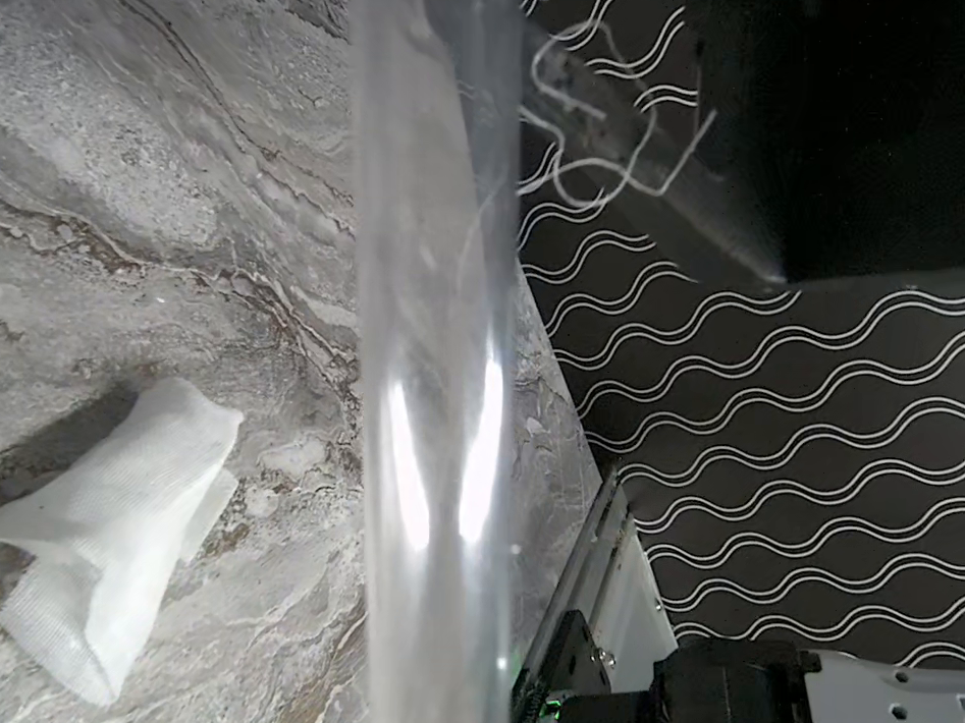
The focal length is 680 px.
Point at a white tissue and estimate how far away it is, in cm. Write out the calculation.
Position in the image: (125, 514)
Edge pixels: (25, 651), (181, 380)
Apparent size = √((181 − 25)² + (651 − 380)²) = 313 px
Physical size ≈ 9.4 cm
Distance = focal length × physical size / apparent size = 680 × 9.4 / 313 = 20.4 cm
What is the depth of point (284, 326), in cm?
30.7
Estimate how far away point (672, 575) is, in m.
0.670
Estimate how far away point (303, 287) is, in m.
0.327
